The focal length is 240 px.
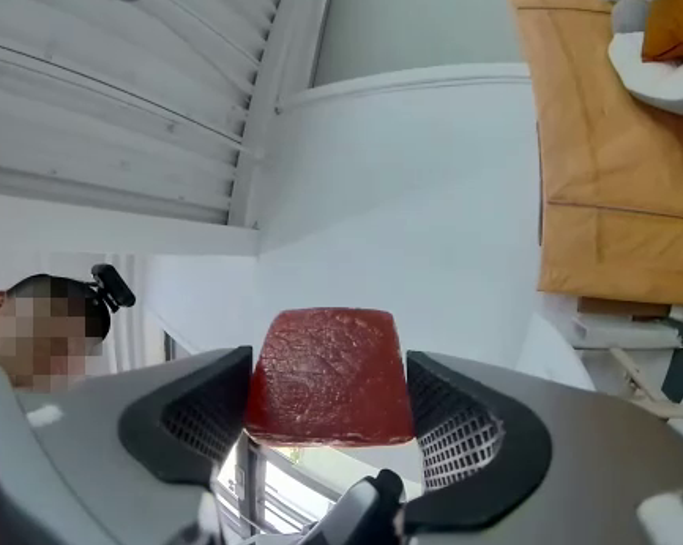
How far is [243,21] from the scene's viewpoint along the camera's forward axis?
47.71 inches

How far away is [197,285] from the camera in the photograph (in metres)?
2.06

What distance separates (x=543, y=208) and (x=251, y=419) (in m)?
1.22

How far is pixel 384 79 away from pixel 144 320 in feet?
12.97

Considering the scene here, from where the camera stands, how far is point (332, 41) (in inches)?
59.21

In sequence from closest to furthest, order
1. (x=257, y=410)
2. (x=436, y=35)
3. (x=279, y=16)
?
(x=257, y=410)
(x=436, y=35)
(x=279, y=16)

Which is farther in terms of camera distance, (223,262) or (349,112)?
(223,262)

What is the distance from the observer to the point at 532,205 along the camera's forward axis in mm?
903

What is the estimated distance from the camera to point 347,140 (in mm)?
1309

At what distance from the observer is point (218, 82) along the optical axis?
127.2 centimetres

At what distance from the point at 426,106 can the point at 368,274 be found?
1.00 meters

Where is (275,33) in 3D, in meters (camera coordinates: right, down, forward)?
(-0.581, -2.103, 1.427)

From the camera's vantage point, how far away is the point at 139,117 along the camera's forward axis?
924mm

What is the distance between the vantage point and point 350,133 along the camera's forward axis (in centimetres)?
129.5

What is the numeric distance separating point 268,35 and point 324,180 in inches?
65.17

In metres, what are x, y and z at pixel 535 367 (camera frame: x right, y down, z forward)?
(0.649, 0.342, 0.672)

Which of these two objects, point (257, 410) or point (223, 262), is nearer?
point (257, 410)

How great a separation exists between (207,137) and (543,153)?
2000 millimetres

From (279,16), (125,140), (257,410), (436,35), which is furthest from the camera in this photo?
(279,16)

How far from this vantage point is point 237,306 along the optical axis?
179.4 cm

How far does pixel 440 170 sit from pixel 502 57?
953mm

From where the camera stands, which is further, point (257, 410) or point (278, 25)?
point (278, 25)

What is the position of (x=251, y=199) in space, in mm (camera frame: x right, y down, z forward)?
(-646, -515, 1571)
